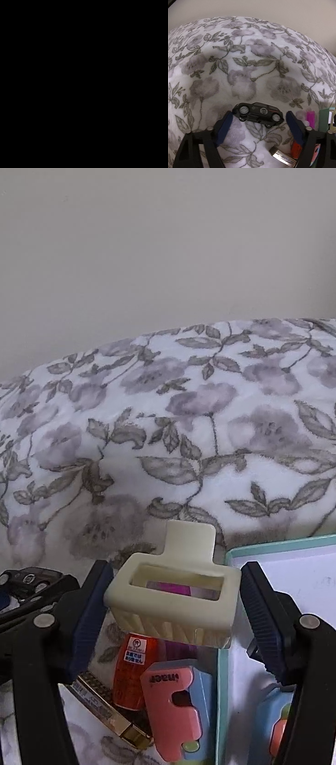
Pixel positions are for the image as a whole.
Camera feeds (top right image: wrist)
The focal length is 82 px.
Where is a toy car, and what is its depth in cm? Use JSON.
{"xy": [258, 114], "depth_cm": 10.3}
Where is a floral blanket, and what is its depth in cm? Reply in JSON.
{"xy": [245, 73], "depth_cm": 15.1}
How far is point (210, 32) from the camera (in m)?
0.181
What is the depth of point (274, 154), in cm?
9.6
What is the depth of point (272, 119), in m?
0.104
